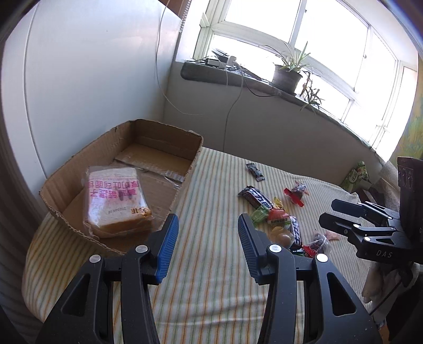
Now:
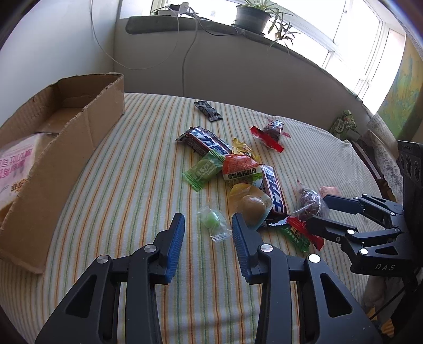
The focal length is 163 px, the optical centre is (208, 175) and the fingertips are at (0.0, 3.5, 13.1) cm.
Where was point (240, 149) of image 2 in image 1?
[278, 204]
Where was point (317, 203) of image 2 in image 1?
[322, 240]
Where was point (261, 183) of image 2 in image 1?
[289, 227]
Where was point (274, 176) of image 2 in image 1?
[296, 223]
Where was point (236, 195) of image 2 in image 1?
[274, 233]
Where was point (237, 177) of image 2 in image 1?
[276, 222]
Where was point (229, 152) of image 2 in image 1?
[272, 206]
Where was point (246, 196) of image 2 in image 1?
[280, 233]
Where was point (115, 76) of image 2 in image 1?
[198, 137]
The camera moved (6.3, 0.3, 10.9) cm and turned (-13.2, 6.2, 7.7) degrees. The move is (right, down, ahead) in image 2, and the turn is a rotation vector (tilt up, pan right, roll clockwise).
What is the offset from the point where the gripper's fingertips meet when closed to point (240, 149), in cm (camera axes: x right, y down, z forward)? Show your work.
In image 1: (278, 204)
Lens distortion: too large to triangulate
Estimated depth ≈ 19.1 cm
Right of the camera ≈ 3.8 cm
Down from the camera ≈ -3.2 cm
From the fingertips = (right, down, depth) - fingertips = (3.8, -3.2, 19.1) - (0.0, 3.5, 13.1) = (3.8, -6.7, 6.0) cm
Between the fingers? no
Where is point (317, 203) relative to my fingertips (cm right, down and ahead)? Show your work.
In image 1: (322, 240)
Lens distortion: too large to triangulate
Estimated depth ≈ 15.0 cm
Right of the camera ≈ 12.1 cm
Down from the camera ≈ 3.0 cm
From the fingertips = (right, down, depth) - fingertips = (12.1, 3.0, 15.0) - (0.0, 3.5, 13.1) = (12.1, -0.5, 1.9) cm
Between the fingers? no
